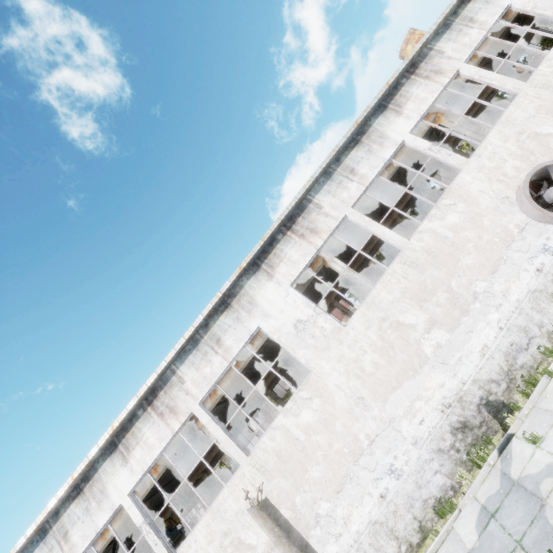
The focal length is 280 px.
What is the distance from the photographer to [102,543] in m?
12.7

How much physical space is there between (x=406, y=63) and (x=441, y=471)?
51.5 feet

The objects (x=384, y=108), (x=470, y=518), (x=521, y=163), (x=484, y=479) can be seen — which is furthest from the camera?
(x=384, y=108)

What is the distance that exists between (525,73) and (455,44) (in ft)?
91.4

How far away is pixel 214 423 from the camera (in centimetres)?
1023

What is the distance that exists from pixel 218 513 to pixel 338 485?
4.24m

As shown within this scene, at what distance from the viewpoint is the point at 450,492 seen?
27.1 feet

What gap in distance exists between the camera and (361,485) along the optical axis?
346 inches

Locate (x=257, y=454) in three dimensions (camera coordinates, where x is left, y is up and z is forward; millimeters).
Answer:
(649, -6206, 9664)

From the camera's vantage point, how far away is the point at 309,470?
9.20 metres

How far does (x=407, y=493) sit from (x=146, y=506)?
80.5ft

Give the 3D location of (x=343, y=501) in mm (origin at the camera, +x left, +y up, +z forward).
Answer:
(-2127, -7148, 8781)

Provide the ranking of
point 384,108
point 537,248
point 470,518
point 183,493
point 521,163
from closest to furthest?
point 470,518, point 537,248, point 521,163, point 384,108, point 183,493

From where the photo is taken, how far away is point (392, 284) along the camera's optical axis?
33.4 feet

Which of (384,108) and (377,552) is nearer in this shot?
(377,552)

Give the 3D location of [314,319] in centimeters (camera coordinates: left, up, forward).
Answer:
(-142, -162, 1046)

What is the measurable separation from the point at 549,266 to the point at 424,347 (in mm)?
4962

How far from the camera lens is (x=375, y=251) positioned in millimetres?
29062

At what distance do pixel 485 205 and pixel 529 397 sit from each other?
6531 millimetres

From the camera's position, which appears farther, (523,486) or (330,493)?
(330,493)

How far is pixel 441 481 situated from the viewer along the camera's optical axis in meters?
8.39

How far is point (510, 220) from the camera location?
9.91 meters
